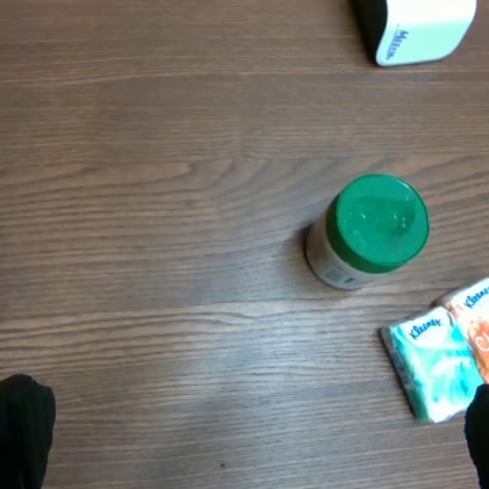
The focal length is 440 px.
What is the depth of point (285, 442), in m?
0.32
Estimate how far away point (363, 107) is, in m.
0.42
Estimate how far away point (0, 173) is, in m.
0.35
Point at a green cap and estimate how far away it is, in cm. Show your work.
Location: (379, 215)
Edge pixels: (343, 190), (412, 259)
Apparent size = √((412 - 343)² + (259 - 190)²) = 98 px
Real size ≈ 6.4 cm
Distance = focal length · real size / apparent size = 440 · 6.4 / 98 = 28.7 cm
